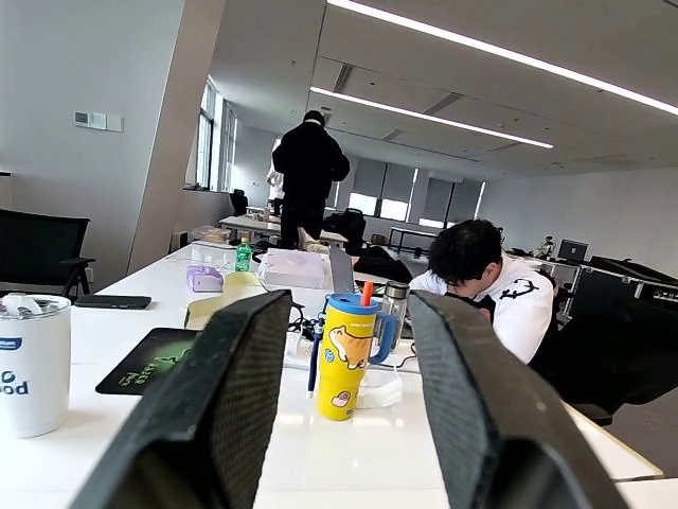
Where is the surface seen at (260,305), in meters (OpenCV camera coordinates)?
(-0.021, 0.007, 0.079)

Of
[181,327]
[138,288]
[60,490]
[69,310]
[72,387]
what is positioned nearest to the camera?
[60,490]

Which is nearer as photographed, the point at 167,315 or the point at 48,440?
the point at 48,440

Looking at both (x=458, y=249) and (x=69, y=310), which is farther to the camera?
(x=458, y=249)

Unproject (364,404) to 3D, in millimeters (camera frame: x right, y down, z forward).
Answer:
(35, 238, 602)

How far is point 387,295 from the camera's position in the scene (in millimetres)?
838

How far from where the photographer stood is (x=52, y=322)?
401 mm

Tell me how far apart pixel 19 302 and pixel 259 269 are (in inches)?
40.02

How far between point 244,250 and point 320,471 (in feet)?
3.620

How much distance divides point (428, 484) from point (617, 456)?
39.1 cm

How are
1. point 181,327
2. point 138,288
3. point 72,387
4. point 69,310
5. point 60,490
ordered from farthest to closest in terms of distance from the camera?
point 138,288 → point 181,327 → point 72,387 → point 69,310 → point 60,490

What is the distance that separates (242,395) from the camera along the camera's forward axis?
0.214 ft

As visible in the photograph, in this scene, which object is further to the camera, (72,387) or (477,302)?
(477,302)

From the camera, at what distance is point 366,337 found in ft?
1.702

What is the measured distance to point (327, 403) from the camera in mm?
543

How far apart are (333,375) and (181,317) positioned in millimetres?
536

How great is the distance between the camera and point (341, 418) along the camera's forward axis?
0.547 meters

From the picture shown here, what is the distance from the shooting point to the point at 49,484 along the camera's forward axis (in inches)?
13.85

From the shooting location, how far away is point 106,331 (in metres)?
0.722

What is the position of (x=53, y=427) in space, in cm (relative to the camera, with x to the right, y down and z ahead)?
(-39.4, 20.1, 42.7)

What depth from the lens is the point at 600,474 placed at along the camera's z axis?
4.2cm

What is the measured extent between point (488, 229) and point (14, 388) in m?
1.047

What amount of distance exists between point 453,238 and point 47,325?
0.924m
